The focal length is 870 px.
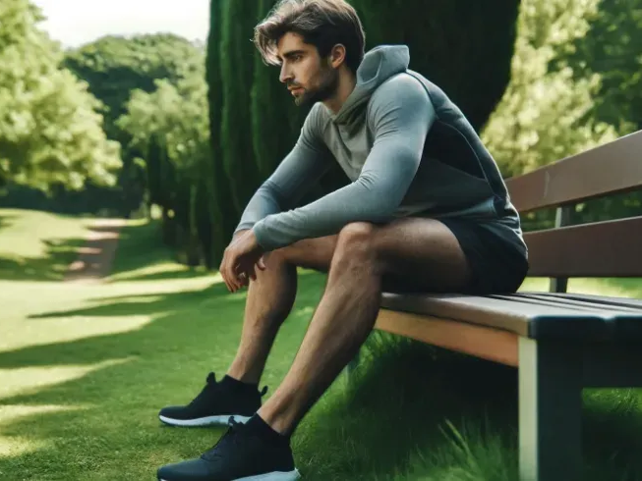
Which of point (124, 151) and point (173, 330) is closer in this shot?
point (173, 330)

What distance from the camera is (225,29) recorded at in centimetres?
1356

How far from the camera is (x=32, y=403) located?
4.06m

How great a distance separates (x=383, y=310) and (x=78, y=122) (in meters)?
26.2

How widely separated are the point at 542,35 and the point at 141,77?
39.9 m

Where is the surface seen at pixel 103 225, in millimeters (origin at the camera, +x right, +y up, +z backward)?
(-10418, 731, -41546)

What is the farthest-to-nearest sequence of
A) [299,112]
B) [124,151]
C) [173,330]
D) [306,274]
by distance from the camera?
1. [124,151]
2. [306,274]
3. [299,112]
4. [173,330]

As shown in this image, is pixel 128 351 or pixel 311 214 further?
pixel 128 351

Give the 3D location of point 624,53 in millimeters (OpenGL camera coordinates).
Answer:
(5788, 3569, -16715)

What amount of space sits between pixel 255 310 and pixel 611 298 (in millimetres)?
1172

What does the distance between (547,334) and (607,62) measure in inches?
654

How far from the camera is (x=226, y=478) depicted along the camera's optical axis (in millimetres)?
2273

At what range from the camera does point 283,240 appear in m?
2.56

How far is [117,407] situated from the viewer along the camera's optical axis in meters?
3.86

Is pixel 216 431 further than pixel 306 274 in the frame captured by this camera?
No

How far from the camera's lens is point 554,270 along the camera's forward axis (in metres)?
3.45

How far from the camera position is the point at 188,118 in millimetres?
30739

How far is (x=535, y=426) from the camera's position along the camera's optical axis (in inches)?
66.2

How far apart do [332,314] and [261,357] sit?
0.88 meters

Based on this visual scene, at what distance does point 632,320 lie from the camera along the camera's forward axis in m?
1.64

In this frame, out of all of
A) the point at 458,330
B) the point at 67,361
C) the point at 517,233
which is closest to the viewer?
the point at 458,330

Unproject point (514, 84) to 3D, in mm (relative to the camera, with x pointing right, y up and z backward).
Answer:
(3985, 3208, -18007)

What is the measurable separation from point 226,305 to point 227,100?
4.54 m
